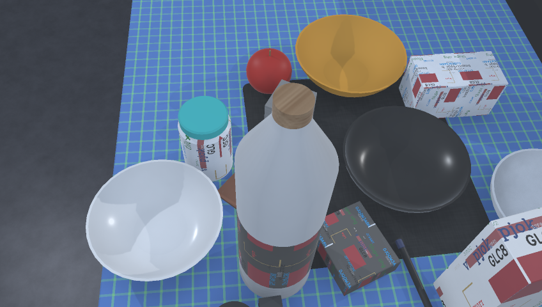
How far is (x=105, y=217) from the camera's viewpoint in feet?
1.947

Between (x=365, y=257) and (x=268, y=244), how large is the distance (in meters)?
0.180

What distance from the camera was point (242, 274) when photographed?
22.07 inches

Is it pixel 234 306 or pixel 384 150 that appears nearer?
pixel 234 306

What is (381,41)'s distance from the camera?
781 mm

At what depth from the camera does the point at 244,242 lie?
47.3cm

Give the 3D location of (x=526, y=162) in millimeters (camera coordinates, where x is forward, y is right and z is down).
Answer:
(665, 358, 13)

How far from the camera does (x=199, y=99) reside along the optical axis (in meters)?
0.592

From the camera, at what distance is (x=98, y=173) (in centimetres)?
151.4

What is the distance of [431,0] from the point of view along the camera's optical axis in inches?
35.35

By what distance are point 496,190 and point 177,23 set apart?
0.579m

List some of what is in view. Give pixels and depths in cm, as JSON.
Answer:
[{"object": "bottle", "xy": [282, 194], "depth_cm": 36.8}, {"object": "box", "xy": [355, 249], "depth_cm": 57.5}, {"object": "bowl", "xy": [406, 159], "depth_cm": 68.3}]

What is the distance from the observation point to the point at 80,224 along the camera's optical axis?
1413 mm

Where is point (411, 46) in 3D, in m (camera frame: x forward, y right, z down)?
(0.825, 0.245, -0.186)

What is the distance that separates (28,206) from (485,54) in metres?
1.319

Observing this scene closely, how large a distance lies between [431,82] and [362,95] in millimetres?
98

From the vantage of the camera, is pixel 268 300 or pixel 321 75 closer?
pixel 268 300

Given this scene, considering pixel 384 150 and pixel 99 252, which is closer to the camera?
pixel 99 252
